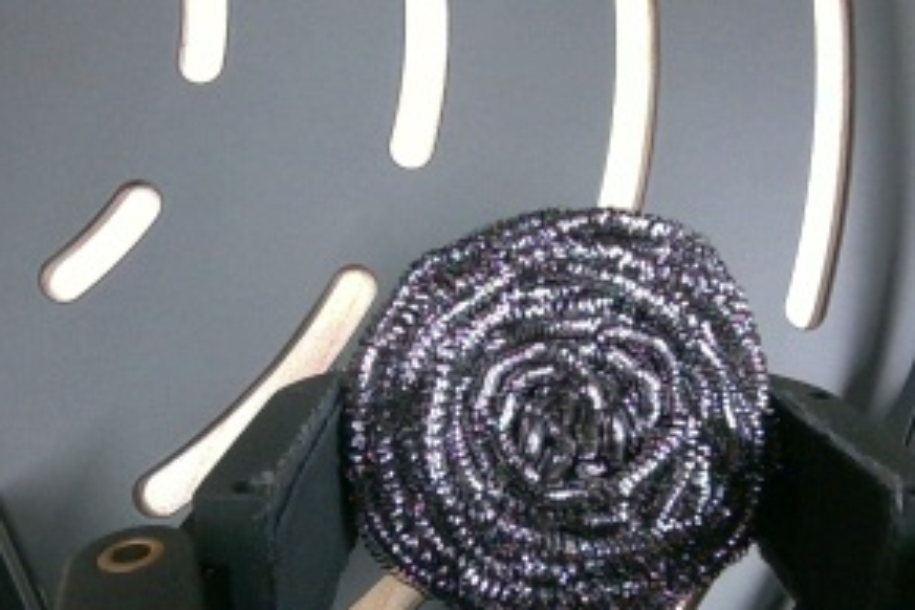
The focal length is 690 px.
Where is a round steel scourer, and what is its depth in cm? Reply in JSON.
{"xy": [558, 385], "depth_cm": 7.2}
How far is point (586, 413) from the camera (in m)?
0.071
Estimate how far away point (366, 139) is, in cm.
12.5
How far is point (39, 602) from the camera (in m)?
0.114
